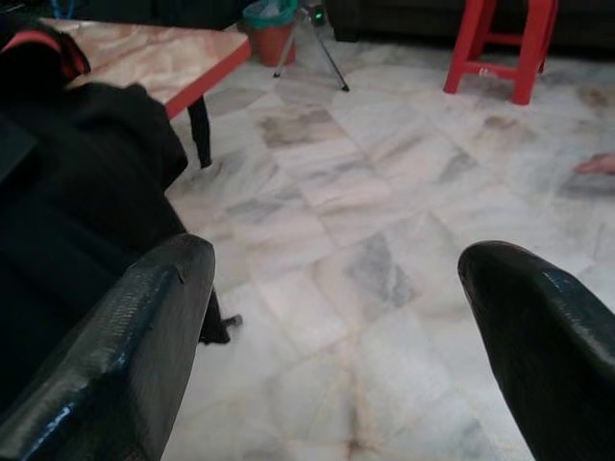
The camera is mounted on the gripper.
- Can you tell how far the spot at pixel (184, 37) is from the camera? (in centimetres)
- 47.4 centimetres, roughly.
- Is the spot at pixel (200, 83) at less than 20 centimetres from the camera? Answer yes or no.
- No
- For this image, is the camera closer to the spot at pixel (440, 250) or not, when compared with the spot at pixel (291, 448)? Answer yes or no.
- No
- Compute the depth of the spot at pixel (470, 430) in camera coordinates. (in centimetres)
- About 80.6 centimetres from the camera.
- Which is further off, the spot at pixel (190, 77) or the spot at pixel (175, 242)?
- The spot at pixel (190, 77) is farther.
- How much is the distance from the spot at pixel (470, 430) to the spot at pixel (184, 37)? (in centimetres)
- Straight line: 87.2 centimetres.
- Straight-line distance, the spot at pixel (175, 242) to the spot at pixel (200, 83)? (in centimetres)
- I'd say 35.6 centimetres.
